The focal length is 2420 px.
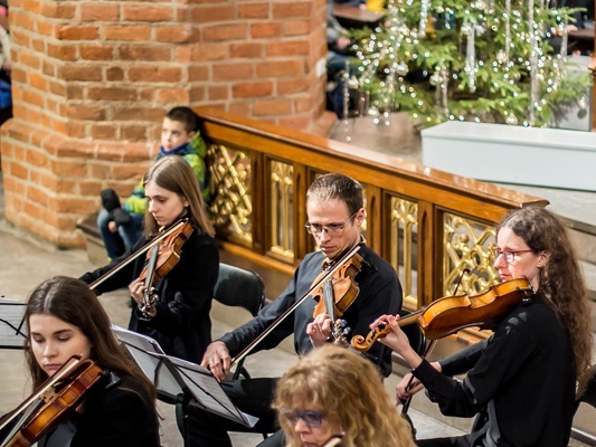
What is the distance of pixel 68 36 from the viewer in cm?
1325

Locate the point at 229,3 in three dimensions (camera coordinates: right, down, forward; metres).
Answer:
(-0.37, -1.20, 13.18)

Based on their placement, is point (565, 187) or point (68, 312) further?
point (565, 187)

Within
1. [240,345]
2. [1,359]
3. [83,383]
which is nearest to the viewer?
[83,383]

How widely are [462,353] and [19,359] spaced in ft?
13.3

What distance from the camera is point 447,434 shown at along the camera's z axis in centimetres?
983

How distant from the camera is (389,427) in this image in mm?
6011

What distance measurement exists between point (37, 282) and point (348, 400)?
7161mm

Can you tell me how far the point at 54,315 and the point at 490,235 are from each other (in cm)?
339

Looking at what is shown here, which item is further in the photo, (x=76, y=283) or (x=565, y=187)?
(x=565, y=187)

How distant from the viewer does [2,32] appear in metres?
17.1

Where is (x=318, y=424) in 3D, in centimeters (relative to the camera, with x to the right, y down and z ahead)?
(5, 49, 596)

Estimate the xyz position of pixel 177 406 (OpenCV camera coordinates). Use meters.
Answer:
(-0.43, 0.65, 8.67)

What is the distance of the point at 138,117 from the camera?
13.4 m

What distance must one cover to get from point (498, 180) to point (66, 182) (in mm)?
2546

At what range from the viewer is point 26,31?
1389 centimetres

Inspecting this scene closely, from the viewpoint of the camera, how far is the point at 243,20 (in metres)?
13.3

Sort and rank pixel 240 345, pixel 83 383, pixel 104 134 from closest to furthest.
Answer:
pixel 83 383
pixel 240 345
pixel 104 134

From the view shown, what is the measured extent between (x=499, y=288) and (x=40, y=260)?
6865mm

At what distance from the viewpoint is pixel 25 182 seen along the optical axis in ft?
47.4

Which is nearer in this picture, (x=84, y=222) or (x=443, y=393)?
(x=443, y=393)

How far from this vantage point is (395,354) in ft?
33.8

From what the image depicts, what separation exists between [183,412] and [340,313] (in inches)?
28.3
